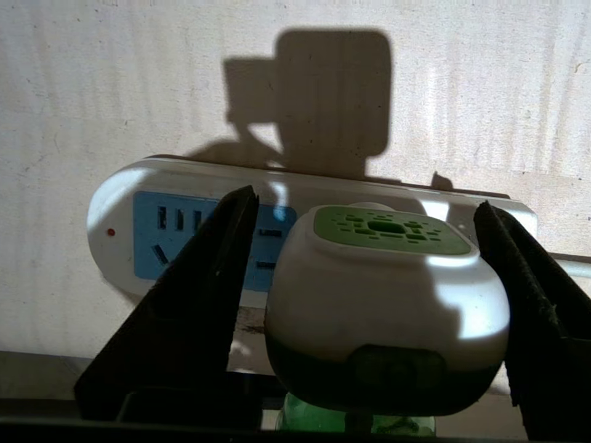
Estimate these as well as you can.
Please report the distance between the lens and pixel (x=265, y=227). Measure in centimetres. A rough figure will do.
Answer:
It's about 16 cm away.
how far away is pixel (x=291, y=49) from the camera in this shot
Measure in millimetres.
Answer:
The depth is 159 mm.
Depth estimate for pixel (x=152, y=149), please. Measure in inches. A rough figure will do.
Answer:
7 in.
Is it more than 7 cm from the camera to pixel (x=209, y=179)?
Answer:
Yes
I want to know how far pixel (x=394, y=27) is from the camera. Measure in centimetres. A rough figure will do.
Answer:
The camera is 15 cm from pixel (x=394, y=27).
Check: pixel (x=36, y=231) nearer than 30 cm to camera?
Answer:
Yes
